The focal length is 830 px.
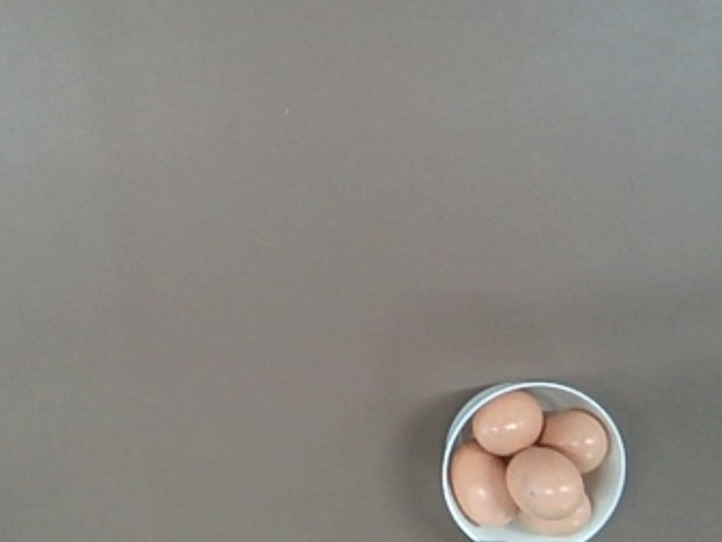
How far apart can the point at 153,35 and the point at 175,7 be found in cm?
2.3

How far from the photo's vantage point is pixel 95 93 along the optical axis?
530 mm

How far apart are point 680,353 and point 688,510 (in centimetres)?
11.4

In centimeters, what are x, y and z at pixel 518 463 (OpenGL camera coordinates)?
(9.8, -12.1, -53.5)

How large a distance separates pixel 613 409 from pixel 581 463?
2.60 inches

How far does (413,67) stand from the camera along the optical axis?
55.0 cm

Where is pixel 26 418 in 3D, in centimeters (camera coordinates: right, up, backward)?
(-22.9, -10.1, -55.3)

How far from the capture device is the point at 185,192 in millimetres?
545

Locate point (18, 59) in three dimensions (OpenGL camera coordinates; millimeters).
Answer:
(-223, 138, -521)

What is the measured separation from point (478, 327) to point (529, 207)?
88 mm

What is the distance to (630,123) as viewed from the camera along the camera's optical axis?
570 mm

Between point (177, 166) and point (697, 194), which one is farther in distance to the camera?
point (697, 194)

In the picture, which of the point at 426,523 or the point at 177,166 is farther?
the point at 426,523

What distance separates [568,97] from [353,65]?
14.5 centimetres

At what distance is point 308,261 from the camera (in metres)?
0.559

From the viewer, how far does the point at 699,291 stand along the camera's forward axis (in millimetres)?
591

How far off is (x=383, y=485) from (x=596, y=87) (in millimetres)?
306

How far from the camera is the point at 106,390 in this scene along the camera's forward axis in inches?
21.91

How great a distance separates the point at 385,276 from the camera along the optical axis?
56.6 centimetres

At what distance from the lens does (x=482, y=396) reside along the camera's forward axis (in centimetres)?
56.3

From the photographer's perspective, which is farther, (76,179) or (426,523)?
(426,523)
